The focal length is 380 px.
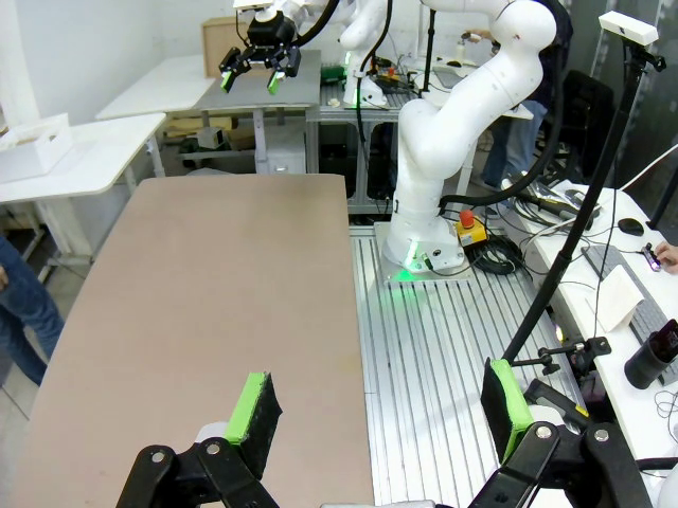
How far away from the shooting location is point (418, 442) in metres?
0.661

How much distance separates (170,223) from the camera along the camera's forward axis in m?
0.883

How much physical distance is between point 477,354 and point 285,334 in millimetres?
438

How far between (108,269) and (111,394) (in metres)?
0.326

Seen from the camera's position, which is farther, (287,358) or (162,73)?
(162,73)

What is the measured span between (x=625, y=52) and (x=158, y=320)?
827 millimetres

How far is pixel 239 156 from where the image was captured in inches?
82.56

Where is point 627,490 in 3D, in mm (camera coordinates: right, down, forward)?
(68, 54, 60)

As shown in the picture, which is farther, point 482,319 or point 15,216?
point 15,216

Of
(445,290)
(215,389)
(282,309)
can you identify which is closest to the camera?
(215,389)

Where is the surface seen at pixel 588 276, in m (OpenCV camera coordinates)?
(0.648, 0.039, 0.860)

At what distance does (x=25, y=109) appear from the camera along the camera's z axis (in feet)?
4.371

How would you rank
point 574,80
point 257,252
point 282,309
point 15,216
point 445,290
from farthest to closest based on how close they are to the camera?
point 574,80, point 15,216, point 445,290, point 257,252, point 282,309

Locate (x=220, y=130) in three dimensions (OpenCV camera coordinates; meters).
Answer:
(-0.683, -0.752, 2.050)

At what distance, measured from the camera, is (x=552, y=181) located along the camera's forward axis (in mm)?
1165

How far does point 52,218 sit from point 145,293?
1.675 metres

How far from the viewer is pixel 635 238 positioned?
993 mm

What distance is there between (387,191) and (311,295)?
169.5 centimetres

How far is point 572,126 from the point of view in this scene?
230.5 centimetres

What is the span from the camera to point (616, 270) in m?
0.726

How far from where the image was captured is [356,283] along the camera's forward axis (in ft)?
3.151

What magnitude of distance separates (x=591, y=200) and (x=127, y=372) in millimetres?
758

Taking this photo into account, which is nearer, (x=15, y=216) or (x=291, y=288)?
(x=291, y=288)
